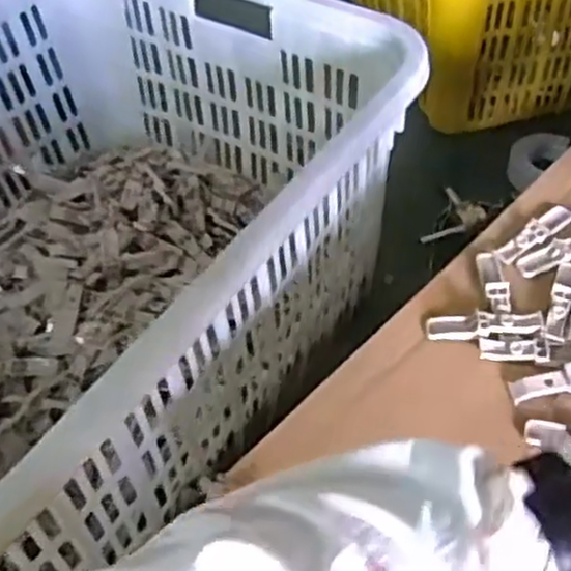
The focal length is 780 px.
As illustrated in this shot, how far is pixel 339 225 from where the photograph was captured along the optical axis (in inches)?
35.08

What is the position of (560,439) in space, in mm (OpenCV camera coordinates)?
(122, 69, 335)

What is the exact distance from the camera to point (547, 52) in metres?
1.285

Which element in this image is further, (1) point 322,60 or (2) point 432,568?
(1) point 322,60

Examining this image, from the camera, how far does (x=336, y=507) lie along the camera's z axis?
310 millimetres

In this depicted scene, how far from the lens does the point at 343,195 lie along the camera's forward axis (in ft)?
2.822

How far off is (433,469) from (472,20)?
3.365ft

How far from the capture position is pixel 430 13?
4.027 feet

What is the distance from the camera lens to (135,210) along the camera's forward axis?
1.134 metres

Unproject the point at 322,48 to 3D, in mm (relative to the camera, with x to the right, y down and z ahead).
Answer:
(47, -294, 959)

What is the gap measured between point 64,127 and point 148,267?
28.9cm

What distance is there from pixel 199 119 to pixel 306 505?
3.089ft

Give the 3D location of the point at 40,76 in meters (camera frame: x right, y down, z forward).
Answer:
(-0.336, -0.294, 1.146)

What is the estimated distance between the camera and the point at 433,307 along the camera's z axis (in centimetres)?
68.9

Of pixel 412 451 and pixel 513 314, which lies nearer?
pixel 412 451

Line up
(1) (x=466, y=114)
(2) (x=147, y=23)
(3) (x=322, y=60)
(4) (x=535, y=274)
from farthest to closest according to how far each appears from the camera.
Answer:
(1) (x=466, y=114)
(2) (x=147, y=23)
(3) (x=322, y=60)
(4) (x=535, y=274)

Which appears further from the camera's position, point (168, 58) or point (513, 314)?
point (168, 58)

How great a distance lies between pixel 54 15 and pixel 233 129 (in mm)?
279

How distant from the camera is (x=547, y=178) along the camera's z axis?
0.795 m

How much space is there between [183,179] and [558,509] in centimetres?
95.9

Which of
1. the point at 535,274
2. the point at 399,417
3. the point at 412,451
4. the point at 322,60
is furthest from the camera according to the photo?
the point at 322,60

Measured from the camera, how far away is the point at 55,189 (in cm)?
117.7

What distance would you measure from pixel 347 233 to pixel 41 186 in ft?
1.612
